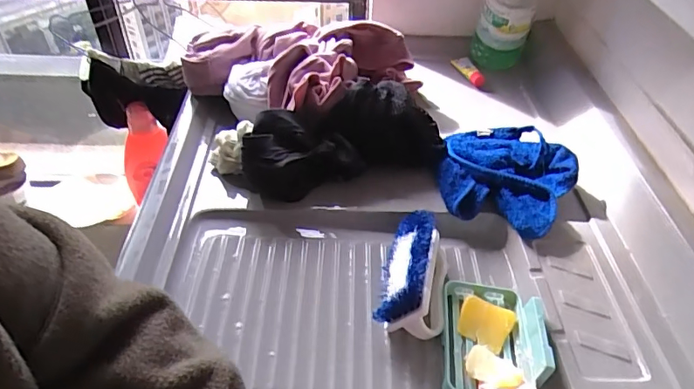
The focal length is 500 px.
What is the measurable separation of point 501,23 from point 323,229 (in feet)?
1.743

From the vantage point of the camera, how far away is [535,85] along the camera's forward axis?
0.896 meters

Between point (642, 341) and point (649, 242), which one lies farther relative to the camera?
point (649, 242)

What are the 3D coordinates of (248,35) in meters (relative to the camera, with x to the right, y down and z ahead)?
(-0.163, -0.264, 0.832)

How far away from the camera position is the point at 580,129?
0.783m

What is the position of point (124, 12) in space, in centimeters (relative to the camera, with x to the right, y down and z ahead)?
(-51.4, -42.1, 116.7)

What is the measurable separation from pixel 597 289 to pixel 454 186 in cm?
21.6

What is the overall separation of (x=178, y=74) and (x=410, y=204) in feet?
2.579

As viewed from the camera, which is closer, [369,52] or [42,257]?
[42,257]

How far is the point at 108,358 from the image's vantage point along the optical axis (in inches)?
11.95

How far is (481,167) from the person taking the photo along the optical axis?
2.223ft

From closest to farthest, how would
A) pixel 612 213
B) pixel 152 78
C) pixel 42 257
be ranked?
pixel 42 257
pixel 612 213
pixel 152 78

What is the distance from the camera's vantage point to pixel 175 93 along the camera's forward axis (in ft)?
3.832

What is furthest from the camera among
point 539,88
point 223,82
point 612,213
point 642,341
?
point 539,88

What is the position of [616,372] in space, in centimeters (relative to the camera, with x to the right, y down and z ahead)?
(27.8, 18.4, 50.3)

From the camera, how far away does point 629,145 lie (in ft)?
2.321

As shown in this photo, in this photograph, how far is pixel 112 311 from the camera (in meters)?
0.307

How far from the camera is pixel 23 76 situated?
65.55 inches

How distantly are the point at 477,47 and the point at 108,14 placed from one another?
860 mm

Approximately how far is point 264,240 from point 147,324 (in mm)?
312

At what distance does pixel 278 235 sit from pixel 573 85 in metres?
0.568

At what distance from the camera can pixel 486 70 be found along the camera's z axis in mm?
988

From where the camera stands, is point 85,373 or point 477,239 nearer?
point 85,373
